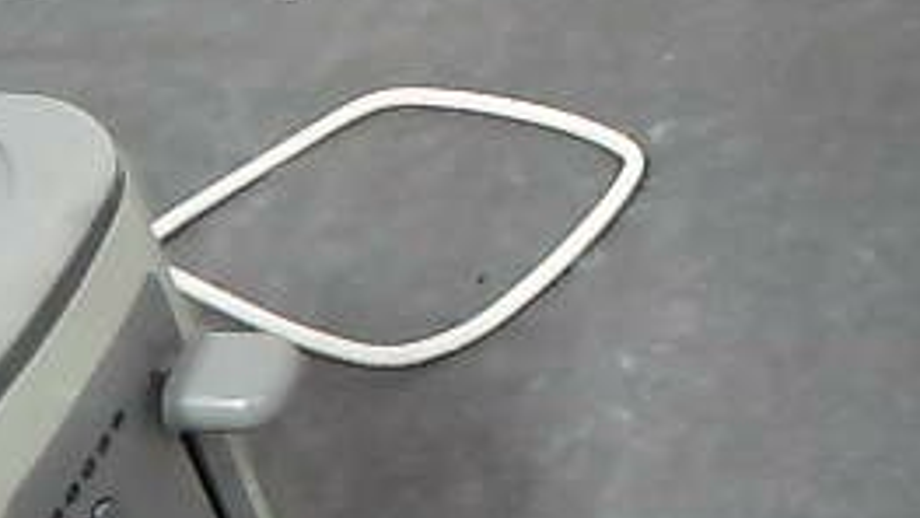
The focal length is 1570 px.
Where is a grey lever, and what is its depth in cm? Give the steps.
Location: (229, 386)
Edge pixels: (166, 383), (295, 383)
Span in the image = 295 - 166 = 129 px
Physical span: about 2.9 cm
Depth = focal length * physical span / span in the image = 1570 * 2.9 / 129 = 35.3 cm
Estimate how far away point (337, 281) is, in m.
0.605
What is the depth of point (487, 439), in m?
0.520
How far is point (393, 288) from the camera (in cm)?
59.4
